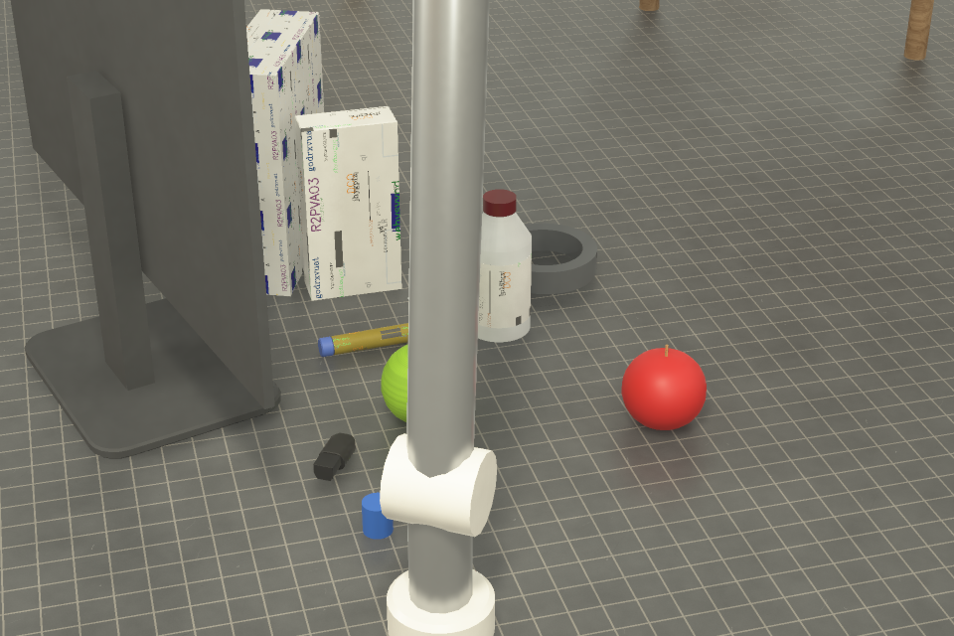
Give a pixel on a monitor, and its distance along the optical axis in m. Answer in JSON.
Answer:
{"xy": [153, 215], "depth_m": 1.275}

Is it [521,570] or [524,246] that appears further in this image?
[524,246]

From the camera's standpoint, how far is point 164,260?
128.2 cm

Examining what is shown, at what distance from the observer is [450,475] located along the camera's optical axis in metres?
1.04

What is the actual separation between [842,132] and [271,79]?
0.76 metres

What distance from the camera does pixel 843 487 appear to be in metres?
1.28

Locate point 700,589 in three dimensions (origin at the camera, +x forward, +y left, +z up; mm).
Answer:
(1172, -163, -199)

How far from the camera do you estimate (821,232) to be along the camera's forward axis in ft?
5.47

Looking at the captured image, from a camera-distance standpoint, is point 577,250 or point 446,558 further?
point 577,250

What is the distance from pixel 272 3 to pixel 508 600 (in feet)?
4.36

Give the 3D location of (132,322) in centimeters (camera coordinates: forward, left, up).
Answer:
(135.8, 29.1, -0.4)

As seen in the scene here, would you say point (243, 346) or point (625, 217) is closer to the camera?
point (243, 346)

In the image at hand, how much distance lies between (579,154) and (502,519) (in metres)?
0.69

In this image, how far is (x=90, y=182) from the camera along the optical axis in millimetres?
1310

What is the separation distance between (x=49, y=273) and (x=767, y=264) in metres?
0.71

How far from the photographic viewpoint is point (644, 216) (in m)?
1.70

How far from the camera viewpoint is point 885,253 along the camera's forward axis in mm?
1624

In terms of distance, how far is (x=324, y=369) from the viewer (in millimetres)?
1434

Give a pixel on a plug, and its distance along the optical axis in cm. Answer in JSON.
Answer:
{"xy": [334, 456], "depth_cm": 129.1}
